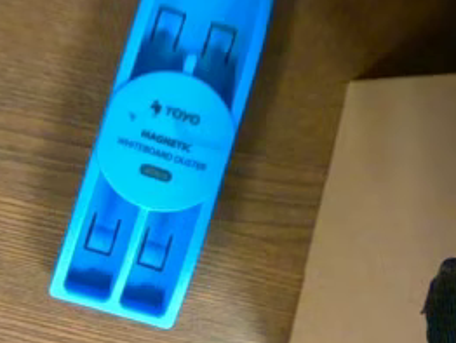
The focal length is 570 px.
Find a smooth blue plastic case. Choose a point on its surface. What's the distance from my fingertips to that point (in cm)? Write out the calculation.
Where the fingertips would meet: pixel (150, 288), depth ≈ 9.5 cm
Smooth blue plastic case: pixel (133, 241), depth ≈ 23.3 cm
Forward = object depth − fingertip depth = 23.3 − 9.5 = 13.8 cm
Right of the fingertips ≈ -0.9 cm
Down from the fingertips ≈ 2.9 cm
Distance = √(forward² + right² + down²) = √(13.8² + (-0.9)² + 2.9²) = 14.1 cm
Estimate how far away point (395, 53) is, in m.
0.256
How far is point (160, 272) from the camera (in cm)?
23.6
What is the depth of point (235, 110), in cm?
22.3
